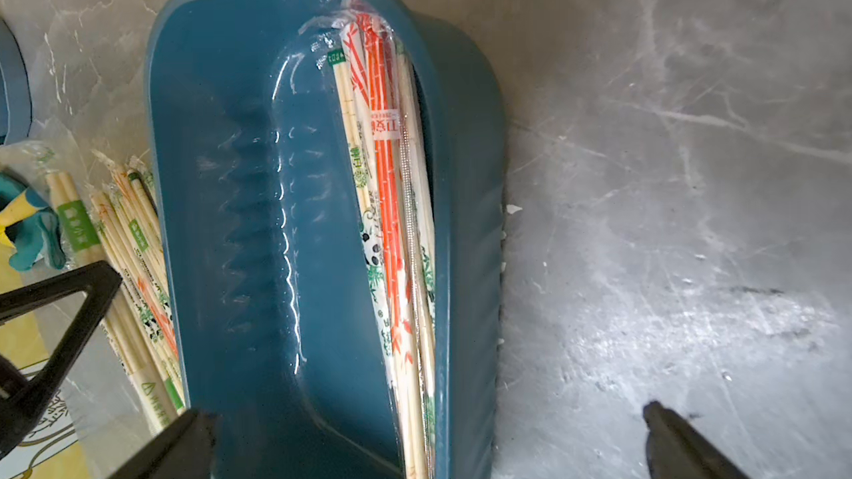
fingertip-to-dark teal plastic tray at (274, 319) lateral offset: Left 8 centimeters.
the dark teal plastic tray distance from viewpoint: 27 centimeters.
